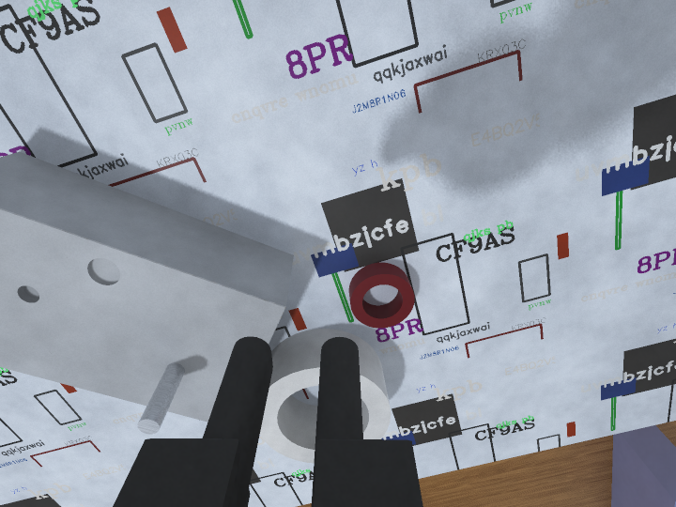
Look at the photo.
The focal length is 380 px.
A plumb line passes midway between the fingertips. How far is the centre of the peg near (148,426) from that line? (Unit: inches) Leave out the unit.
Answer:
5.1
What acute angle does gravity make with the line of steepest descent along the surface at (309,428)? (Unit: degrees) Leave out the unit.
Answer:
0
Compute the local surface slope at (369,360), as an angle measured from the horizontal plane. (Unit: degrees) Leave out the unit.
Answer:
90
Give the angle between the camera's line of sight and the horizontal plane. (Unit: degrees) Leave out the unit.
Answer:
64
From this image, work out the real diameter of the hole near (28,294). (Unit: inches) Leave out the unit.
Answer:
0.5
